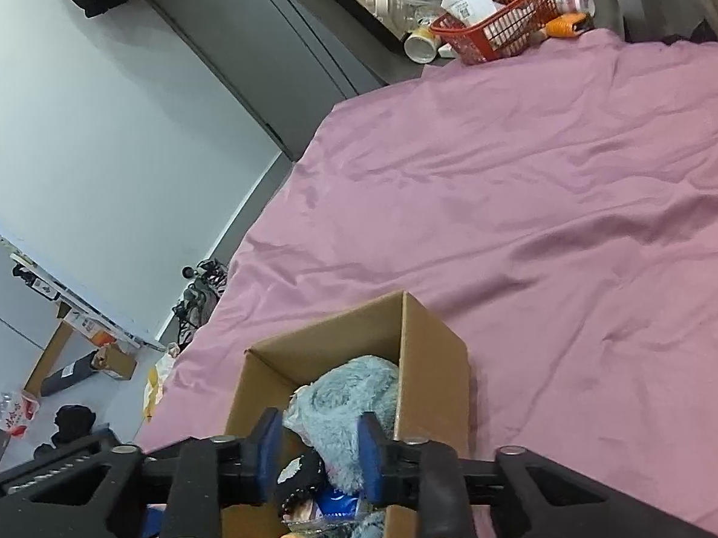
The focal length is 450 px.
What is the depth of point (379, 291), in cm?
41.8
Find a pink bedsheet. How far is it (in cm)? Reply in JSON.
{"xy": [586, 203], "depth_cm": 32.3}
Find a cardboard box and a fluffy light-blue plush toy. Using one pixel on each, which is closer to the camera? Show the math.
Cardboard box: pixel (438, 375), depth ~ 26.2 cm
Fluffy light-blue plush toy: pixel (324, 410), depth ~ 29.1 cm
Comparison: 26.2 < 29.1
Answer: cardboard box
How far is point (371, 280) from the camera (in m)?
0.442
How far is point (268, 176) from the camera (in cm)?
173.0
